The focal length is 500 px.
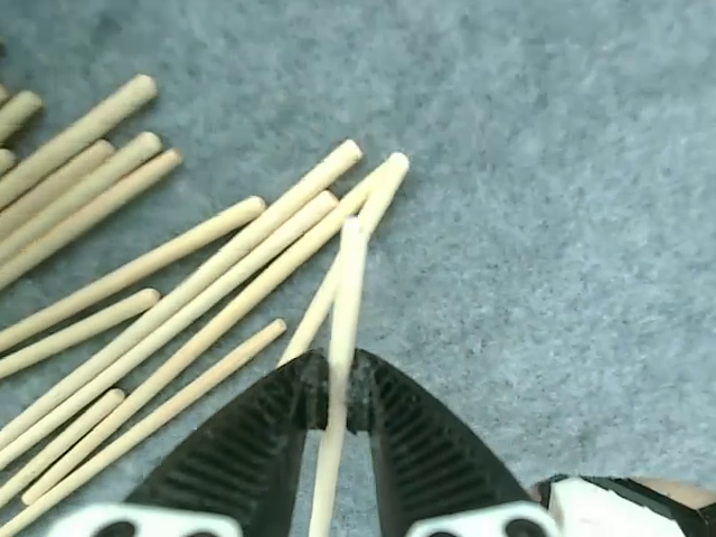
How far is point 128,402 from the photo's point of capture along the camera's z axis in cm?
17.0

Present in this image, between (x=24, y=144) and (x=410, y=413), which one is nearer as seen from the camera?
(x=410, y=413)

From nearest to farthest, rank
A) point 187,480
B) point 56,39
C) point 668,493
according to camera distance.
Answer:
point 187,480 → point 56,39 → point 668,493

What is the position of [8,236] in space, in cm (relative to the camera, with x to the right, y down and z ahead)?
(-10.4, -0.9, 14.5)

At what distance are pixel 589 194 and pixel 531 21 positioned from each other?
0.156 ft

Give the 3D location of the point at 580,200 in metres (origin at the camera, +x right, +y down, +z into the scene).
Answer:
(0.058, -0.019, 0.140)

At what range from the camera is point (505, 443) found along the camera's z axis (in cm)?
17.2

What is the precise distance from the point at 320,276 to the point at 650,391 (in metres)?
0.112

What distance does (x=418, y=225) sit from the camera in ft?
0.472

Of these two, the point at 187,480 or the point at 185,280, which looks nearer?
the point at 187,480

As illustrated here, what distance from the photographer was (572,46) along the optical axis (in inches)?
4.83

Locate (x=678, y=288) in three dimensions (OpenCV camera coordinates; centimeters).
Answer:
(9.0, 0.6, 14.9)

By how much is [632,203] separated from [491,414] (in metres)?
0.079

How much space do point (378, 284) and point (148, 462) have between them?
4.38 inches

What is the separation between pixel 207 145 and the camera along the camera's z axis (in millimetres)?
137

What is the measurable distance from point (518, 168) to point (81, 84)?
117mm

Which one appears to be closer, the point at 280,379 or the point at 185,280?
the point at 280,379

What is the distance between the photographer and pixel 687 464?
0.173 meters

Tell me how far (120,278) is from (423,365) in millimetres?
97

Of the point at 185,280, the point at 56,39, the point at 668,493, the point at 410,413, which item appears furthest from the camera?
the point at 668,493

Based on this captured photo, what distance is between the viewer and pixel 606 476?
0.570 feet

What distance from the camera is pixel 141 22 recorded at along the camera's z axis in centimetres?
12.4

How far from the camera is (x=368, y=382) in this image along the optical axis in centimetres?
11.5
